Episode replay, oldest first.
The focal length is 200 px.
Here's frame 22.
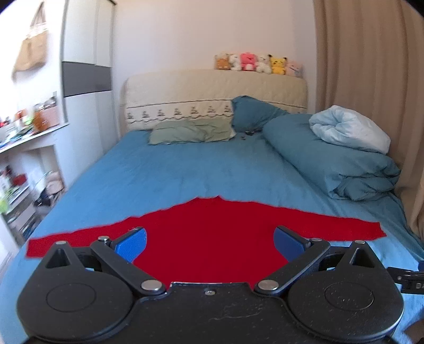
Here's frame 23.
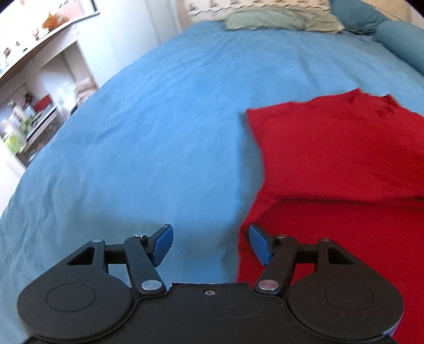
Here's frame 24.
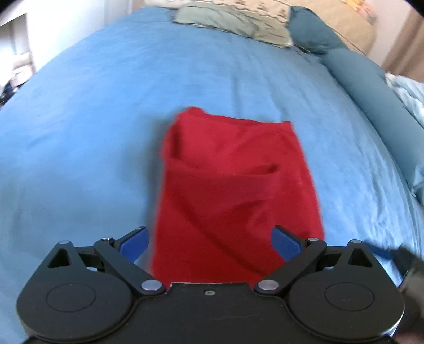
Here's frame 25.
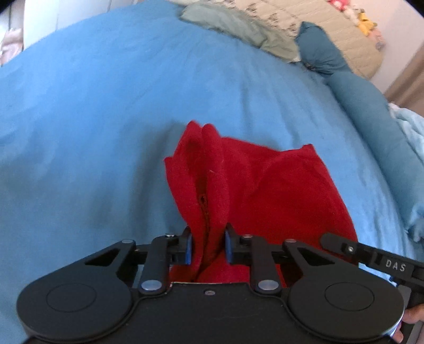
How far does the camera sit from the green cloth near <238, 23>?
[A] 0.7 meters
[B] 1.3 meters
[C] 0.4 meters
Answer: A
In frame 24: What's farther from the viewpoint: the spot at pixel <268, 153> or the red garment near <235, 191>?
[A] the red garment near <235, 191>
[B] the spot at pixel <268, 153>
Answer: B
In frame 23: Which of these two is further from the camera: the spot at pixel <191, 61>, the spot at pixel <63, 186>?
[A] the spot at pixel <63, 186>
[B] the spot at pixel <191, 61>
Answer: B
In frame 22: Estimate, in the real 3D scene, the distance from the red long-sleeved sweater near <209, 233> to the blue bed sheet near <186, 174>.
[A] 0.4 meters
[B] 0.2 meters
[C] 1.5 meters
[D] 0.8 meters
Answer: A
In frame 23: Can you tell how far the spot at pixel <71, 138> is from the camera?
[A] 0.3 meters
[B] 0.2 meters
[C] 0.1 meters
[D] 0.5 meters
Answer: A
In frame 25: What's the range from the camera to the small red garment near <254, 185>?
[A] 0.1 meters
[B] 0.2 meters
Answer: B
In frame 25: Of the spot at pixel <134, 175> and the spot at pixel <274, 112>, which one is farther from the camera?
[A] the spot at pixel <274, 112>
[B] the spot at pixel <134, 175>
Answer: A
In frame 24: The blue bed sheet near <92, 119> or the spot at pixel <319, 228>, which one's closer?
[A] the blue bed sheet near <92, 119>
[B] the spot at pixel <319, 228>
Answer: B
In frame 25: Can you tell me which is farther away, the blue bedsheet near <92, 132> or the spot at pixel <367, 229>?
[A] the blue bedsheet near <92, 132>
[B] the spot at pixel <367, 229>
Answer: B
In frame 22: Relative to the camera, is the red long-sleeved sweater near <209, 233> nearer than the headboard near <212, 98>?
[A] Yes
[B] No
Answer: A
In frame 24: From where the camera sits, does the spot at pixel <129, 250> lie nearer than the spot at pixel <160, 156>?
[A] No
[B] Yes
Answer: B
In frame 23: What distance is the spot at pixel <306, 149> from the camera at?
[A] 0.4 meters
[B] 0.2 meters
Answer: B
